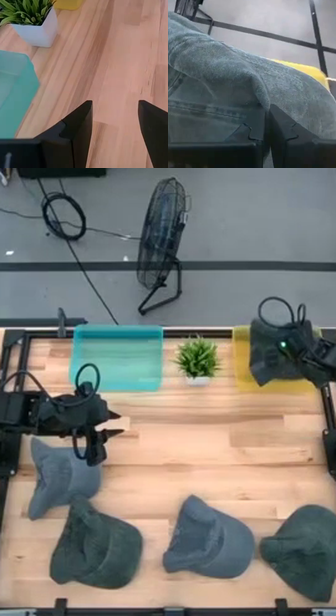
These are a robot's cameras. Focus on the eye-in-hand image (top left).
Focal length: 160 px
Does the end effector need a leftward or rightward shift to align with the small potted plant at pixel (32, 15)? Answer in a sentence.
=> The lateral correction needed for the small potted plant at pixel (32, 15) is to the left.
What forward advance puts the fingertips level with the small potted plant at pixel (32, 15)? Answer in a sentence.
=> In the gripper's forward direction, the gap from the tips to the small potted plant at pixel (32, 15) measures 20.9 cm.
